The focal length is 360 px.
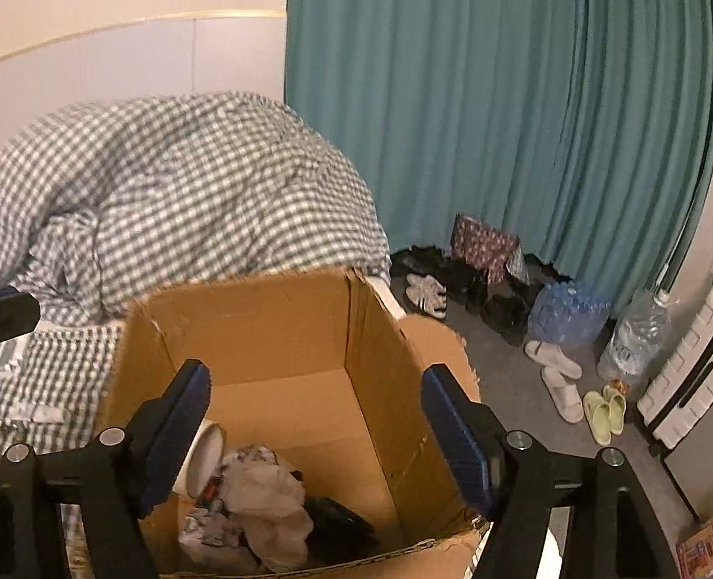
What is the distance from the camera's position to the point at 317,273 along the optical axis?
0.36m

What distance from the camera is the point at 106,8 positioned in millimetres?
717

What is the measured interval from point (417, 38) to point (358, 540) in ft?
5.22

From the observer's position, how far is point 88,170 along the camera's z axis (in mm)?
386

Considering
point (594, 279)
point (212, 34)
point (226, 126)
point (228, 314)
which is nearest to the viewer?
point (228, 314)

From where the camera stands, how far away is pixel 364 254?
1.848 feet

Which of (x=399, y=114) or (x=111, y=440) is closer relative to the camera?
(x=111, y=440)

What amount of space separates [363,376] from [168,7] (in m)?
1.31

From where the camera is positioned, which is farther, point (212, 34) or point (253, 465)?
point (212, 34)

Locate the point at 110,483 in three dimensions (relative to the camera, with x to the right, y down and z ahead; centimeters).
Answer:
(-5.3, 4.5, 5.7)

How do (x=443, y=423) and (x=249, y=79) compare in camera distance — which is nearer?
(x=443, y=423)

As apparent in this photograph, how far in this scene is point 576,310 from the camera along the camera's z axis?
134.5 cm

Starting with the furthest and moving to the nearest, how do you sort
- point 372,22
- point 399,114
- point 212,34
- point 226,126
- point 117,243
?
point 399,114
point 372,22
point 212,34
point 226,126
point 117,243

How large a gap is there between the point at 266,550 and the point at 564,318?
1.50 metres

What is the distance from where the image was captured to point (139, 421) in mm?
81

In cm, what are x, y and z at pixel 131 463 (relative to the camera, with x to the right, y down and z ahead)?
(-5.4, 4.4, 6.8)

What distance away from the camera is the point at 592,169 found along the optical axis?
158.9cm

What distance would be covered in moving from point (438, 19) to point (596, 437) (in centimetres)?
176.8

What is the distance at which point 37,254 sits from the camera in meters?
0.39

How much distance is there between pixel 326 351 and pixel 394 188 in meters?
1.32

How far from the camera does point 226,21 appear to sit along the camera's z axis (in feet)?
3.02

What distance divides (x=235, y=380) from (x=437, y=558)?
32.6cm

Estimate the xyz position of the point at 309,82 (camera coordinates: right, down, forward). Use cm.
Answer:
(-16.2, -79.1, 119.5)
